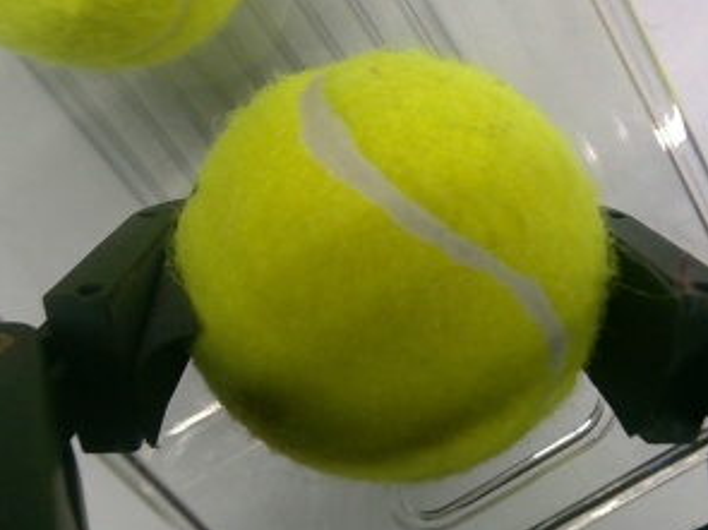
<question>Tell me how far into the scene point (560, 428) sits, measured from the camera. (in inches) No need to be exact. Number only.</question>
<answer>7</answer>
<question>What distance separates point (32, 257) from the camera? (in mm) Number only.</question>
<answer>148</answer>
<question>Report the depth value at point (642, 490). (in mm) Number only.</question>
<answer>180</answer>
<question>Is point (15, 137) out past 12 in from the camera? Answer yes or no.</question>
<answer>No</answer>
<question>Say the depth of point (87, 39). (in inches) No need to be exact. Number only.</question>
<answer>3</answer>
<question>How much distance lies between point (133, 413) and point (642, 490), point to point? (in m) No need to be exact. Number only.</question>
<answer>0.18</answer>
